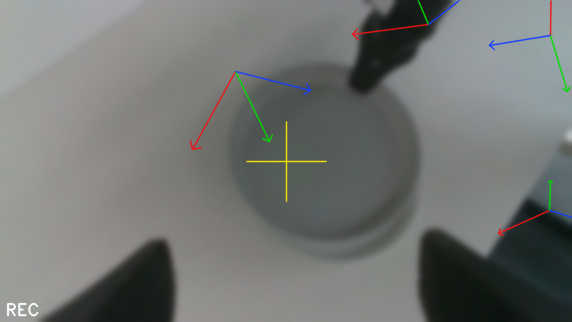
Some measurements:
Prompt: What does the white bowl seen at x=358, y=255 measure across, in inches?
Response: About 8.5 in, judging by the image.

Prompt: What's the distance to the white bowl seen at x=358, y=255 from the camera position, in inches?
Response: 16.4 in from the camera.

